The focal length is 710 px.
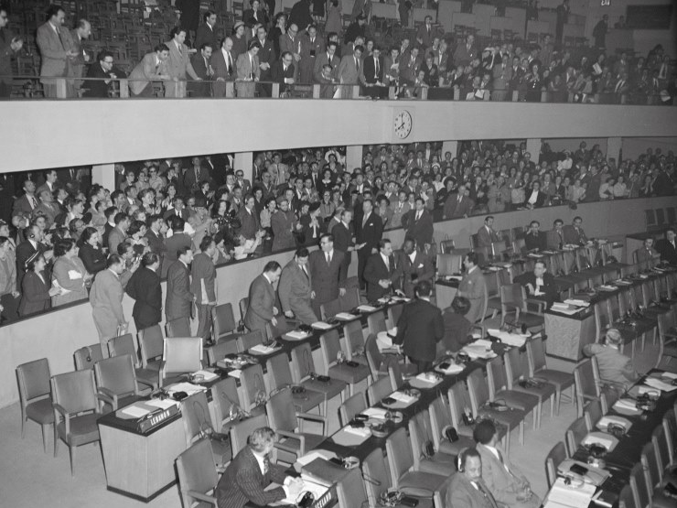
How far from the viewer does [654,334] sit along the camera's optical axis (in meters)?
12.2

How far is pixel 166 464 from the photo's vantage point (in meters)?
6.97

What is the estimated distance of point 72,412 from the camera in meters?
7.46

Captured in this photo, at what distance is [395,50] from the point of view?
16.4 meters

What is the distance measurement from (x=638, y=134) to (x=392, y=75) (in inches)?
386

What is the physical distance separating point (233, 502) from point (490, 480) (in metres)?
2.25

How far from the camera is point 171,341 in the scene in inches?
336

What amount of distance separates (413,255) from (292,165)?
18.1ft

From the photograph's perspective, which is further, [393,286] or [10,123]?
[393,286]

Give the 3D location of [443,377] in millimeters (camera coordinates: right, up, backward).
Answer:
(1206, -1422, -8191)

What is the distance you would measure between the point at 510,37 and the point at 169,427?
2135 centimetres

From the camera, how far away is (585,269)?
14843 mm

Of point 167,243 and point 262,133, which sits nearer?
point 167,243

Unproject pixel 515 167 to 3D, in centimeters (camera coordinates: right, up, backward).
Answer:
(496, 244, -1994)

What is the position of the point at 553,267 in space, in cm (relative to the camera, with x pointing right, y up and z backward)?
(444, -28, -1472)

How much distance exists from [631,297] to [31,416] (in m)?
9.68

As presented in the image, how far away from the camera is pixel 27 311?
8.93m

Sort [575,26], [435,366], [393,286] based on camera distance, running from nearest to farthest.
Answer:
1. [435,366]
2. [393,286]
3. [575,26]

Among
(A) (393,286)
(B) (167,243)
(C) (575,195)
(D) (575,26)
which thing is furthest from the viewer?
(D) (575,26)

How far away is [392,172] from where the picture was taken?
1806cm

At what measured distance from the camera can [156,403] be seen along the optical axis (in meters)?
7.16

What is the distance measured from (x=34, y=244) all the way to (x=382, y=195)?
679 centimetres

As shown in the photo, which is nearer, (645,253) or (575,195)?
(645,253)
